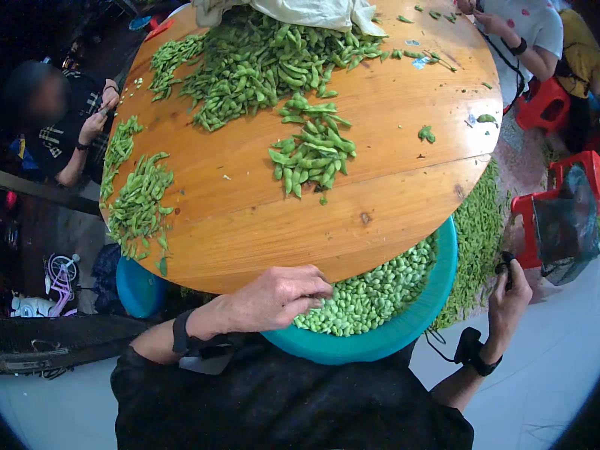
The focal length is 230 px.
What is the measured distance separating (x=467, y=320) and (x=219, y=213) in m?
1.247

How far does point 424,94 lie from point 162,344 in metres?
0.565

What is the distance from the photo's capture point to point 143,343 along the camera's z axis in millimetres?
239

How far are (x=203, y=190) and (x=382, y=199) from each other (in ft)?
0.981

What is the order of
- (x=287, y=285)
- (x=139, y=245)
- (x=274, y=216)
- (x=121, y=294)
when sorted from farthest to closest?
1. (x=121, y=294)
2. (x=139, y=245)
3. (x=274, y=216)
4. (x=287, y=285)

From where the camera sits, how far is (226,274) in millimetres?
350

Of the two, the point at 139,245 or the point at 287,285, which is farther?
the point at 139,245

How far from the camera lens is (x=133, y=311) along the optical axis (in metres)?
1.044

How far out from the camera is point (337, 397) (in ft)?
0.718

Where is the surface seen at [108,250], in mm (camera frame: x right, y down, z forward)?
(-1290, 199, 1151)

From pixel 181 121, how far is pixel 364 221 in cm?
43.4

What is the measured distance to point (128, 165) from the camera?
448 mm

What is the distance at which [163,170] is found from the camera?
40.7 centimetres

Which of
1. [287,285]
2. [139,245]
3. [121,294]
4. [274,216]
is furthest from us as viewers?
[121,294]

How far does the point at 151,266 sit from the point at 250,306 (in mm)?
280

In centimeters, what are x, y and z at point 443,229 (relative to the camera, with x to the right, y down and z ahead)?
(26.1, 1.1, 36.1)

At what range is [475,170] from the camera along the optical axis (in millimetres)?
285

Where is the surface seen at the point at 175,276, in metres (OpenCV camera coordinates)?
(-0.225, 0.097, 0.368)

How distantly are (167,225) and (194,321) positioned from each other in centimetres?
22.3

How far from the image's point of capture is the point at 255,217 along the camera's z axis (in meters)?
0.351

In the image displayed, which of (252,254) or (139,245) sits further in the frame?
(139,245)

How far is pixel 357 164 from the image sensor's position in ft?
1.076
